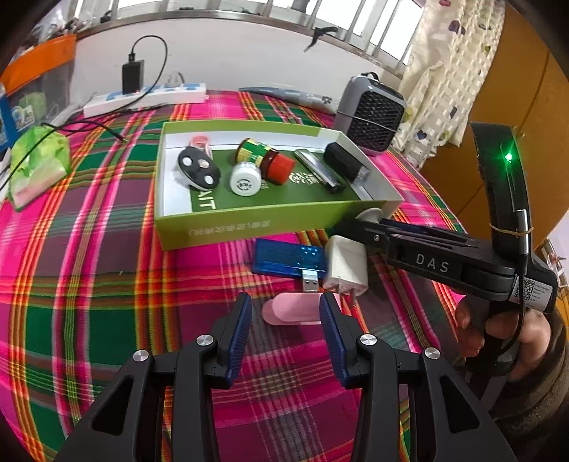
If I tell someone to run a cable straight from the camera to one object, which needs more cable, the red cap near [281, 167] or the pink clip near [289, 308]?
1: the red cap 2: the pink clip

1

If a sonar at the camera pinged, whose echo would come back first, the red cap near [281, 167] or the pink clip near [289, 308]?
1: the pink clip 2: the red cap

1

